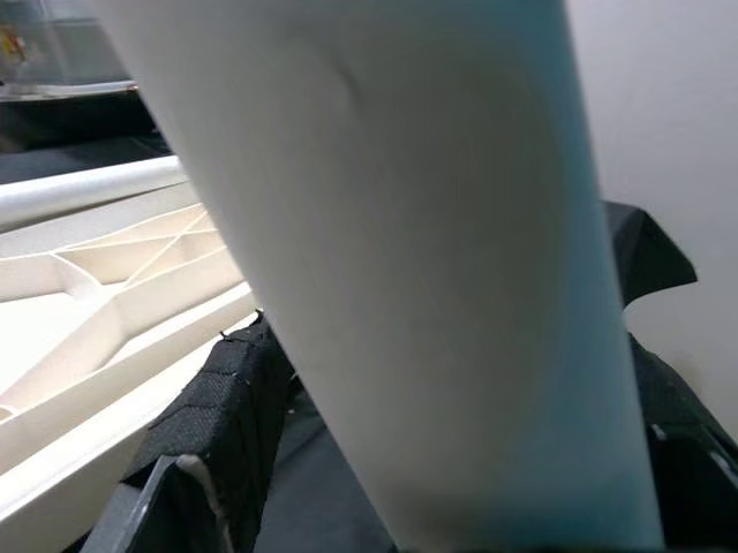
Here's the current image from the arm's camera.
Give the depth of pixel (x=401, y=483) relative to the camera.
66 millimetres
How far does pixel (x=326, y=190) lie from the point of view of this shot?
51 millimetres
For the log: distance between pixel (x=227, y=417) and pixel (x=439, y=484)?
31 millimetres
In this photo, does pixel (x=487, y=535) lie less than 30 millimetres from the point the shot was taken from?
no
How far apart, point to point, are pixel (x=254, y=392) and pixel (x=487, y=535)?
40 millimetres
